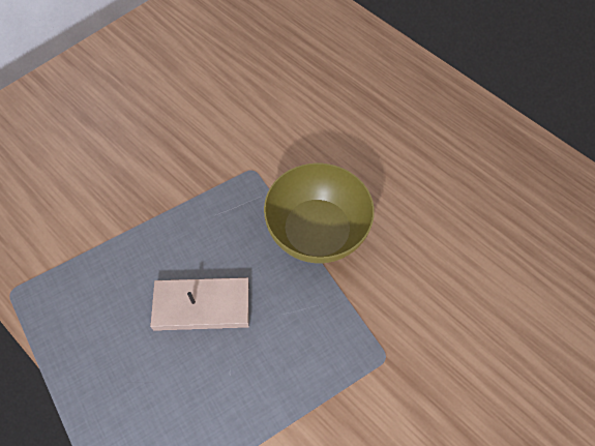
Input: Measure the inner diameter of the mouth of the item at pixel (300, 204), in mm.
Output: 109
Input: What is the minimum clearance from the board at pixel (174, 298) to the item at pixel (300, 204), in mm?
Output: 45
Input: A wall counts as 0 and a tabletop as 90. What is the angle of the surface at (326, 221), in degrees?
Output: 90
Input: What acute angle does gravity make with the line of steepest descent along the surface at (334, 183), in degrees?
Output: 28
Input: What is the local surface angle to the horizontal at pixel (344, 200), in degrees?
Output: 49
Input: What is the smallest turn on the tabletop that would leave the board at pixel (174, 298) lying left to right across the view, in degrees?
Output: 2
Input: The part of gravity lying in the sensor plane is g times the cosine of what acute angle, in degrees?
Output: 61
